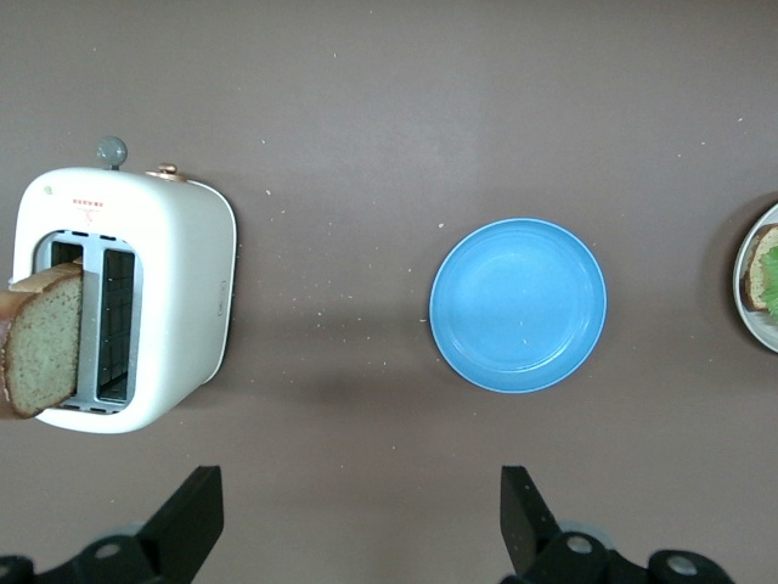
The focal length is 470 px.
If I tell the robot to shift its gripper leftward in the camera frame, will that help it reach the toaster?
yes
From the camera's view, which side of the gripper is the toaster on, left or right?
left
